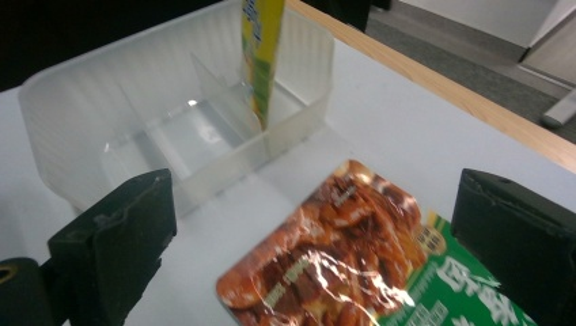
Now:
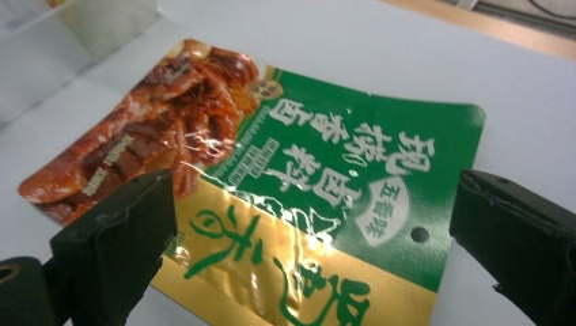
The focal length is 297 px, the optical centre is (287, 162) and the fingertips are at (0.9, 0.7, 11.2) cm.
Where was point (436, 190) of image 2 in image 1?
out of view
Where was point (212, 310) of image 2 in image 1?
out of view
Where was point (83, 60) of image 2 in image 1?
[262, 160]
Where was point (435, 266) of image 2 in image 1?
out of view
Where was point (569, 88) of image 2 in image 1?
out of view
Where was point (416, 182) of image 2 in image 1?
out of view
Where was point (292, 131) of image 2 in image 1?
[460, 299]
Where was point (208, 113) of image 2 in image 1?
[378, 254]
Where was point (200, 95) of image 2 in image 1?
[369, 231]
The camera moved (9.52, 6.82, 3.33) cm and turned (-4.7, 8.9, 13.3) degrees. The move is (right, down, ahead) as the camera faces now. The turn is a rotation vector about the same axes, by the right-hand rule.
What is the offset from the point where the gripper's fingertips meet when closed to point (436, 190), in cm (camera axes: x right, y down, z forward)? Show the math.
In image 1: out of view, so can't triangulate
Depth by eye ≈ 15.1 cm
Right of the camera = (x - centre x) · depth / focal length = (436 - 287) · 15.1 / 297 = 7.6 cm
Down from the camera = (y - centre y) · depth / focal length = (190 - 162) · 15.1 / 297 = 1.4 cm
From the fingertips = (right, down, depth) - fingertips = (7.6, 1.4, 15.1) - (0.9, 0.7, 11.2) = (6.7, 0.7, 3.9) cm
Between the fingers? no
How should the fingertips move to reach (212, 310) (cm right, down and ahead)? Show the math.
In image 1: out of view, so can't triangulate
Depth by eye ≈ 14.0 cm
Right of the camera = (x - centre x) · depth / focal length = (212 - 287) · 14.0 / 297 = -3.5 cm
Down from the camera = (y - centre y) · depth / focal length = (310 - 162) · 14.0 / 297 = 7.0 cm
From the fingertips = (right, down, depth) - fingertips = (-3.5, 7.0, 14.0) - (0.9, 0.7, 11.2) = (-4.4, 6.3, 2.8) cm
Between the fingers? no
